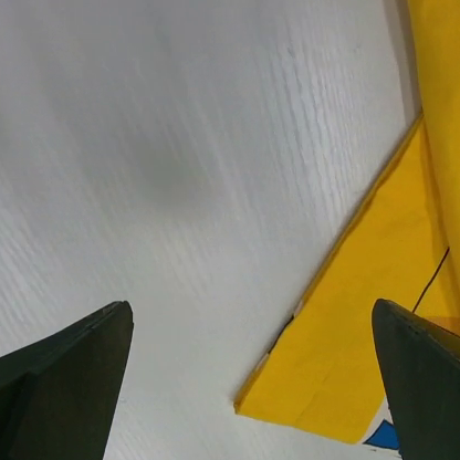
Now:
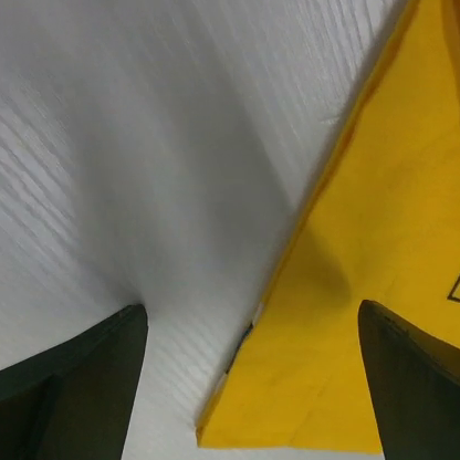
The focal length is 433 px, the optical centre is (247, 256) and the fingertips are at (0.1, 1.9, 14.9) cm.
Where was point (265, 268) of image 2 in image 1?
[307, 276]
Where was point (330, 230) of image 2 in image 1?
[350, 260]
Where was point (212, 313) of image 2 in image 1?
[263, 304]
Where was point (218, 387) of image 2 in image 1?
[260, 364]
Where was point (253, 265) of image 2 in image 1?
[295, 273]
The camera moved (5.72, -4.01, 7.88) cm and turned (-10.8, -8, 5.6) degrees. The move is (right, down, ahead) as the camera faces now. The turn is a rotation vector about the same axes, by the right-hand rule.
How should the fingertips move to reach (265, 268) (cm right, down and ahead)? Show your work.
In image 1: (307, 276)
Lens distortion: small
With the camera's turn undone = (307, 276) rotated by (10.8, 8, -5.6) degrees = (369, 184)
Disparity in x = 369 - 265 = 104 px
Pixels from centre = 369 - 247 = 122 px
Depth = (focal length * move right - pixels from centre * move ahead) / disparity = (433 * 5.72 - 122 * 7.88) / 104 = (2476.76 - 961.36) / 104 = 1515.4 / 104 = 14.6 cm
Right of the camera = (x - centre x) * depth / focal length = (265 - 247) * 14.6 / 433 = 0.6 cm
Down from the camera = (y - centre y) * depth / focal length = (268 - 256) * 14.6 / 433 = 0.4 cm
From the fingertips = (right, down, depth) - fingertips = (0.6, 0.4, 14.6) - (0.1, 1.9, 14.9) = (0.5, -1.5, -0.3) cm
Between the fingers? maybe
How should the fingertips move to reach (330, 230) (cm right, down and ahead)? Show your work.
In image 1: (350, 260)
Lens distortion: small
With the camera's turn undone = (350, 260) rotated by (10.8, 8, -5.6) degrees = (415, 162)
Disparity in x = 415 - 330 = 85 px
Pixels from centre = 415 - 247 = 168 px
Depth = (focal length * move right - pixels from centre * move ahead) / disparity = (433 * 5.72 - 168 * 7.88) / 85 = (2476.76 - 1323.84) / 85 = 1152.92 / 85 = 13.6 cm
Right of the camera = (x - centre x) * depth / focal length = (330 - 247) * 13.6 / 433 = 2.6 cm
Down from the camera = (y - centre y) * depth / focal length = (230 - 256) * 13.6 / 433 = -0.8 cm
From the fingertips = (right, down, depth) - fingertips = (2.6, -0.8, 13.6) - (0.1, 1.9, 14.9) = (2.5, -2.7, -1.3) cm
Between the fingers? no
